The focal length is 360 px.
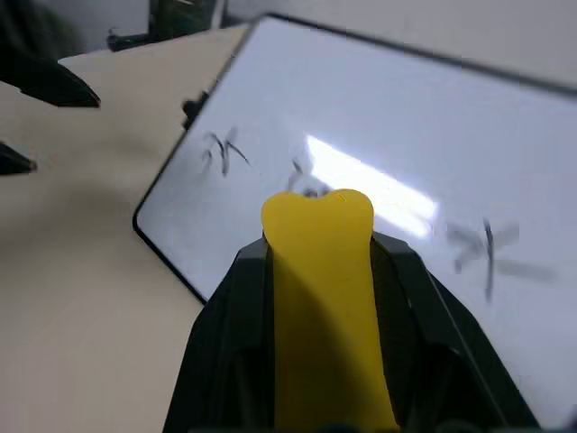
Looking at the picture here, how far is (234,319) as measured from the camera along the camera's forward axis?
0.066m

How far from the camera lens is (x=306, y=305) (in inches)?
3.42

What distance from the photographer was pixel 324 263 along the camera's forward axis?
90 millimetres

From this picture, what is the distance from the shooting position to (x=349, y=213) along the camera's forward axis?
96 millimetres

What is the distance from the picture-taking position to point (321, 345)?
8.4 centimetres

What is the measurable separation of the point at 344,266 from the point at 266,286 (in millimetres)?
24

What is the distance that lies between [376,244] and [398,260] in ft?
0.037

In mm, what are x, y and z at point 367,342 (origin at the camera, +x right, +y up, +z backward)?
(20, -30, -84)

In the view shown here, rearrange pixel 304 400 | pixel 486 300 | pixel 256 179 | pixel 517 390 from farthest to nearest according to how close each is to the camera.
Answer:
pixel 256 179 → pixel 486 300 → pixel 304 400 → pixel 517 390

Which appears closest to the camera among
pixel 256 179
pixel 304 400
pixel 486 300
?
pixel 304 400

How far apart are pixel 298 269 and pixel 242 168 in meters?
0.147

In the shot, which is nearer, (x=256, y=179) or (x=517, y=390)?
(x=517, y=390)

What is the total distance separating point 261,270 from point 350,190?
38 mm

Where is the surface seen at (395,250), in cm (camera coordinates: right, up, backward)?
(2.6, -0.8, -8.2)

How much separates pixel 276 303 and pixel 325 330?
0.013 metres

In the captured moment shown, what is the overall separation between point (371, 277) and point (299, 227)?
0.073ft

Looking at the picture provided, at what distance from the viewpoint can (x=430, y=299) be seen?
0.067 m

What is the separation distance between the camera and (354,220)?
95 millimetres

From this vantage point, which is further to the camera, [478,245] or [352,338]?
[478,245]

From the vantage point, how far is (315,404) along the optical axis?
8.1 cm

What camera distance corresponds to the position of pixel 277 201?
0.325 feet

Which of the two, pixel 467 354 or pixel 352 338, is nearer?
pixel 467 354

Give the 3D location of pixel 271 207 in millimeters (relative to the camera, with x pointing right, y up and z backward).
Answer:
(-3, 3, -99)
